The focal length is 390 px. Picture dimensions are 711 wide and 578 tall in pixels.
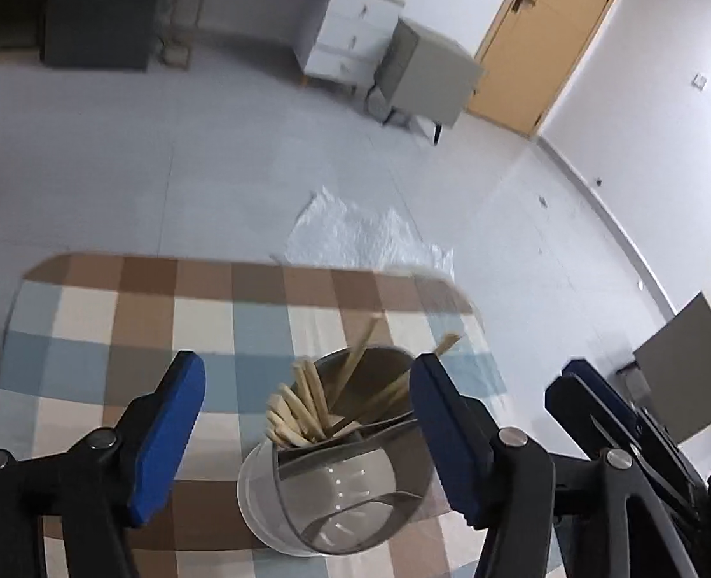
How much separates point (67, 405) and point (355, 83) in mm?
1824

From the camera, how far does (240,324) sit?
0.398 m

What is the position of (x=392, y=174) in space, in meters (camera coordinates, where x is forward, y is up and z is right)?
(1.454, 0.432, 0.148)

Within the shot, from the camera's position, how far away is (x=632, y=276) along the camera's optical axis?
204.0cm

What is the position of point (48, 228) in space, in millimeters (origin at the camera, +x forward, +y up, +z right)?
(705, 133, -715)

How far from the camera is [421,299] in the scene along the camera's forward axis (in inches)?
21.09

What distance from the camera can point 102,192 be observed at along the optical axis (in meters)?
0.841

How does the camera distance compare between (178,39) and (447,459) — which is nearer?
(447,459)

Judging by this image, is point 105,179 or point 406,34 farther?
point 406,34

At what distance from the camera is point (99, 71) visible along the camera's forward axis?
1165mm

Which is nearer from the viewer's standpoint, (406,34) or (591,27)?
(406,34)

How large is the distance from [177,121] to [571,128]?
2820 millimetres

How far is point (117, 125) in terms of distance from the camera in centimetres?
101.9

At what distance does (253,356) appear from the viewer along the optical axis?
1.258 feet

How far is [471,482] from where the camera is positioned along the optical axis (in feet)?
0.253

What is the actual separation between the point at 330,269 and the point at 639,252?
8.478 ft

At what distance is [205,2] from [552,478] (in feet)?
7.284

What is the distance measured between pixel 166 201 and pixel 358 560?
3.045ft

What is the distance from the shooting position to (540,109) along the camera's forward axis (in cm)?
267.1

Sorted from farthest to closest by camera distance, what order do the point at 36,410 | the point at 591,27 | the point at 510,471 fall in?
the point at 591,27, the point at 36,410, the point at 510,471

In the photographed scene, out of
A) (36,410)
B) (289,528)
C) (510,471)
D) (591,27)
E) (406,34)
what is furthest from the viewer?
(591,27)

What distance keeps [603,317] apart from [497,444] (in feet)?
5.885

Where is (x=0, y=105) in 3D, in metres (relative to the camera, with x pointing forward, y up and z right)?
(0.831, 0.635, -1.228)
